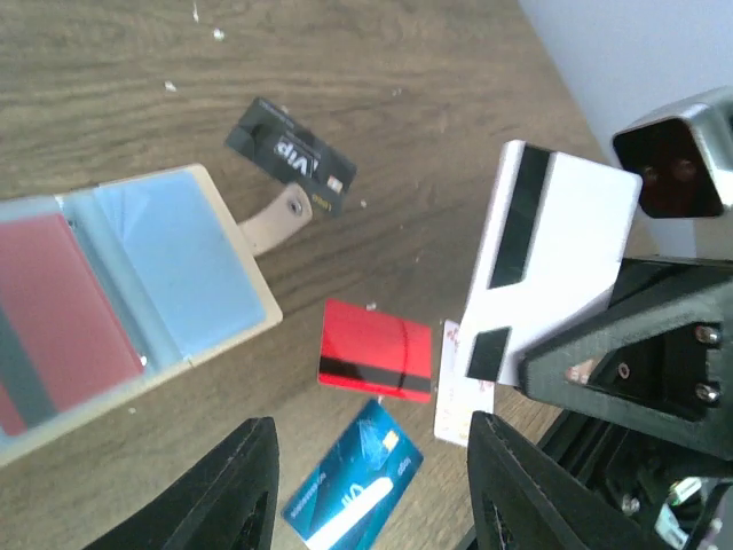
1. In the camera's view, should the gripper head left or right to get from the blue card at <356, 487> to the white striped card at <561, 245>?
right
2. From the camera's view, is it untrue that the blue card at <356, 487> is not to the left of the white striped card at <561, 245>?
yes
